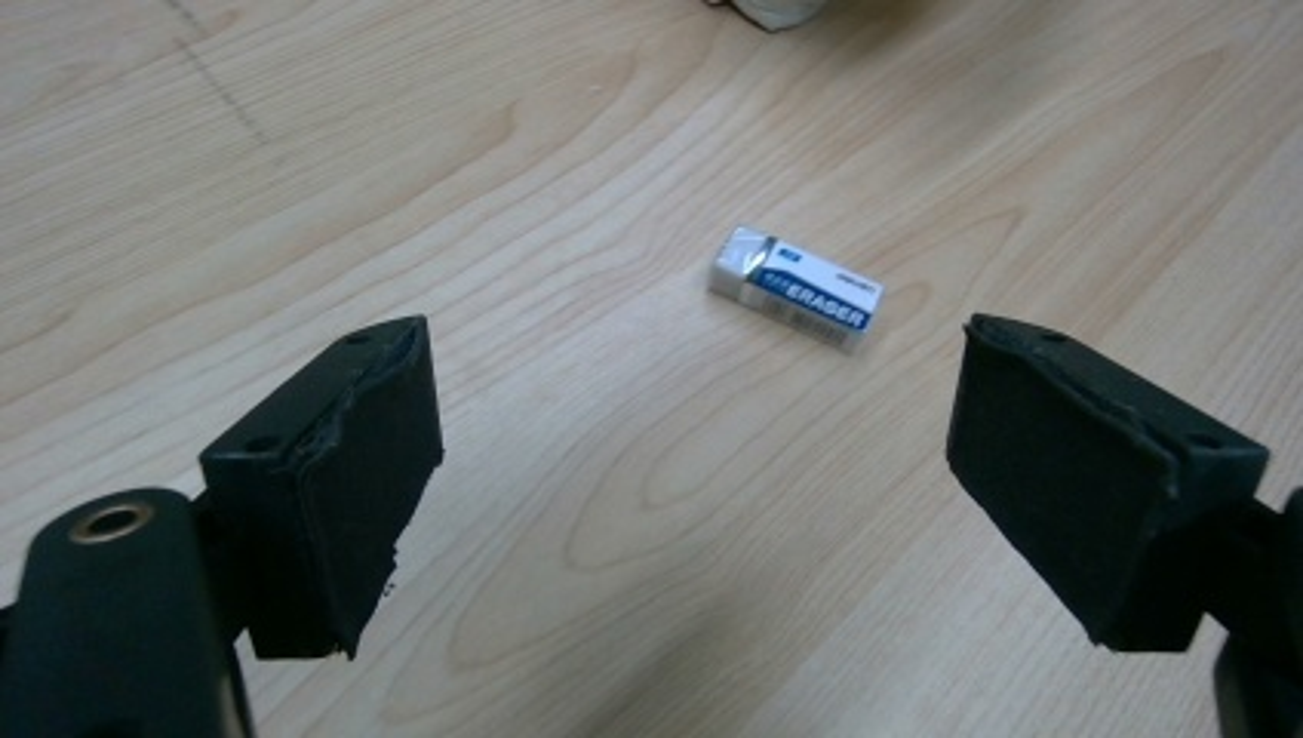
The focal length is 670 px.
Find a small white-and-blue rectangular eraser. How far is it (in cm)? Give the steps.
Position in the image: (766, 272)
Edge pixels: (719, 252), (870, 320)
Span in the image = √((870 - 719)² + (320 - 252)²) = 166 px
Real span ≈ 4.3 cm
Depth = focal length · real span / span in the image = 670 · 4.3 / 166 = 17.4 cm
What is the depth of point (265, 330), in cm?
16.8
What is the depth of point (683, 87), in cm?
22.8
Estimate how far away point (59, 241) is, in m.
0.18
